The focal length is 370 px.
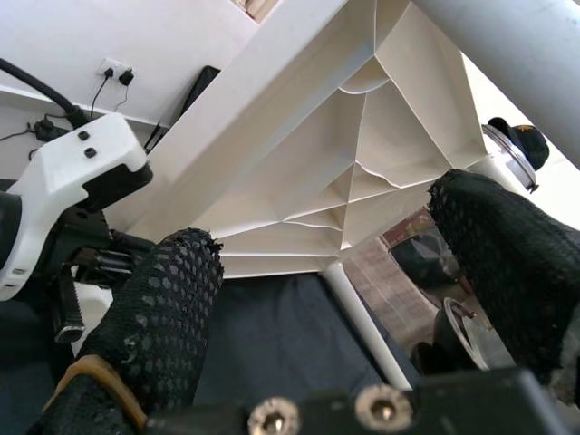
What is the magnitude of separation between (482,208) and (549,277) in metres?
0.021

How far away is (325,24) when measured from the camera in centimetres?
18.3

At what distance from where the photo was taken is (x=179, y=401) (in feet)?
0.224

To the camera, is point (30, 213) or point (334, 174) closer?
point (30, 213)

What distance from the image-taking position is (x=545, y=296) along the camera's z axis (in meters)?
0.064

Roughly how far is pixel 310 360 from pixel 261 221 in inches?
10.09

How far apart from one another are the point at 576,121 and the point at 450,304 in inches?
34.76

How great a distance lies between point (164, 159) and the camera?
9.27 inches

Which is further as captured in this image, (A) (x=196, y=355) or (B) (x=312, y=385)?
(B) (x=312, y=385)

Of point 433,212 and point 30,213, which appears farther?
point 30,213

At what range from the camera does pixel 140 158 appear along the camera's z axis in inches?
7.13

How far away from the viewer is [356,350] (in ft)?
1.957

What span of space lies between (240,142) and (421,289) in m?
1.041

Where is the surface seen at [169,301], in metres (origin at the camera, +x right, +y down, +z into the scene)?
(-0.024, 0.018, 0.072)

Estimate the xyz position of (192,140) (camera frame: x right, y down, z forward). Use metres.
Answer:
(-0.059, -0.043, 0.221)

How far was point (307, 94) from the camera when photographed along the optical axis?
0.619 feet

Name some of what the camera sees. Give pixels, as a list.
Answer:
- tabletop [363, 154]

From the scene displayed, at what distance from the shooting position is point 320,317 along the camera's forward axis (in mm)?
578
